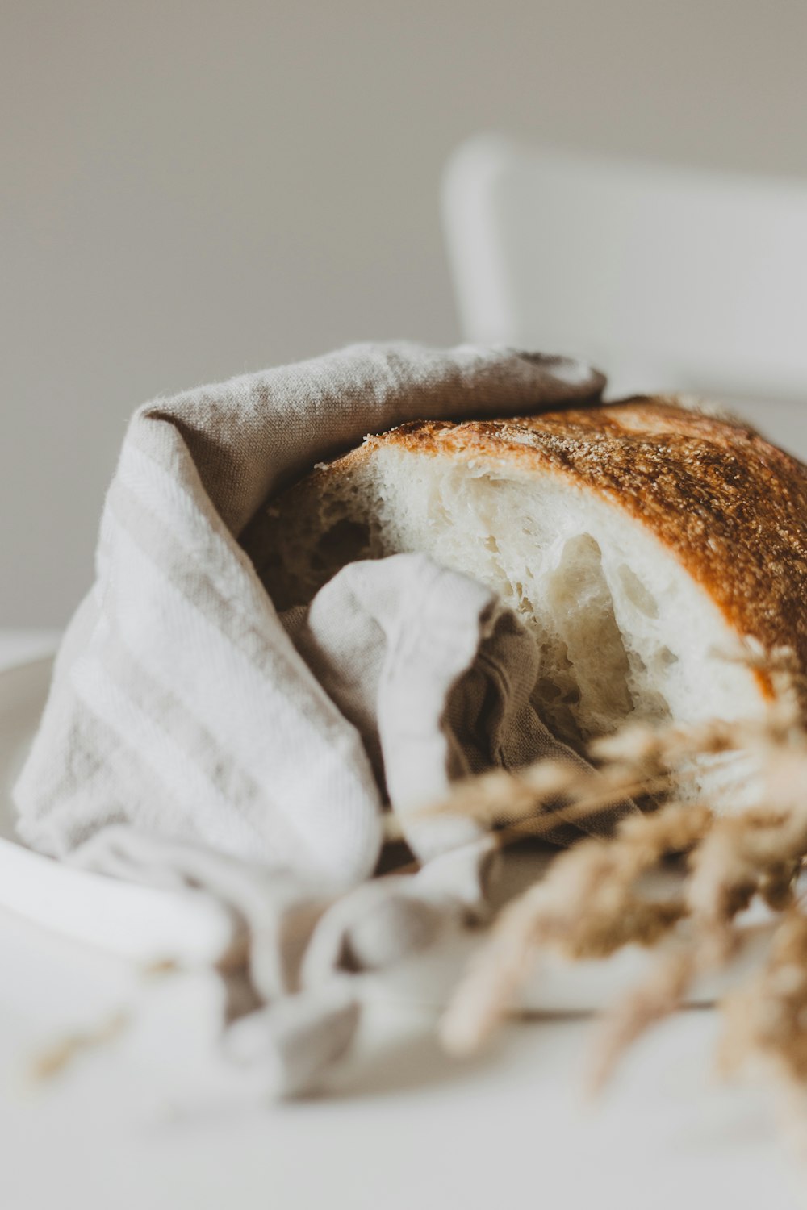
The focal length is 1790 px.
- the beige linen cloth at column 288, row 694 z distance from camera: 44.4 cm
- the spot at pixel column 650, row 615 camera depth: 49.7 cm
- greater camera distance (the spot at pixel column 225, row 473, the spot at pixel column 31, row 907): The spot at pixel column 225, row 473
